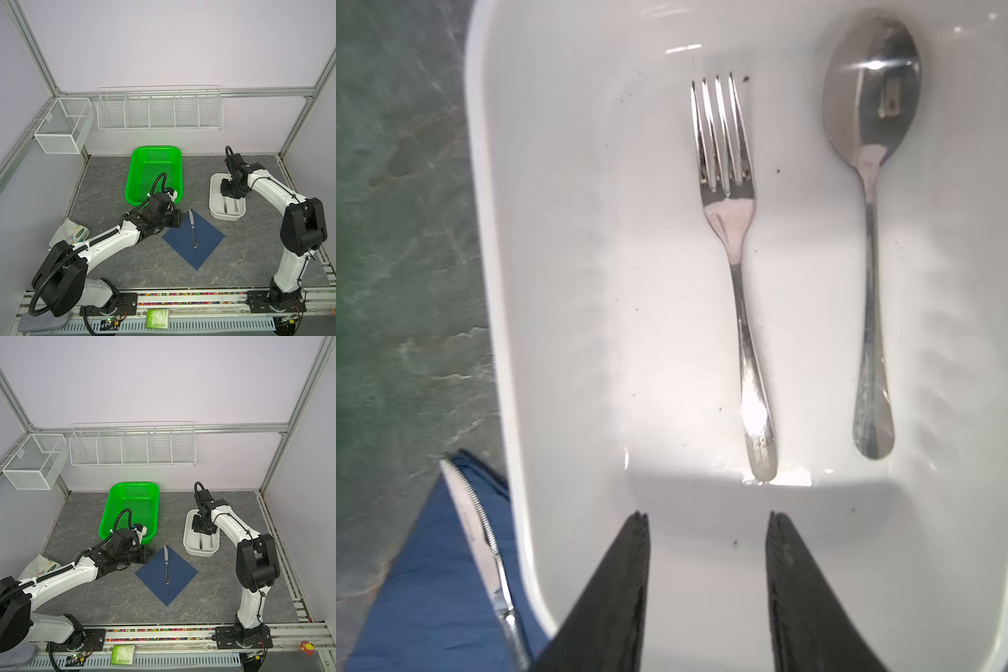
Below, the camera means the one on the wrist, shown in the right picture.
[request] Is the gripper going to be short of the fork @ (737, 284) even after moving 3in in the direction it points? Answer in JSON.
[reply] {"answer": true}
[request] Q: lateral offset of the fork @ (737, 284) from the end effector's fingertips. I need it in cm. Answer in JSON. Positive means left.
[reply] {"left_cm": -1.6}
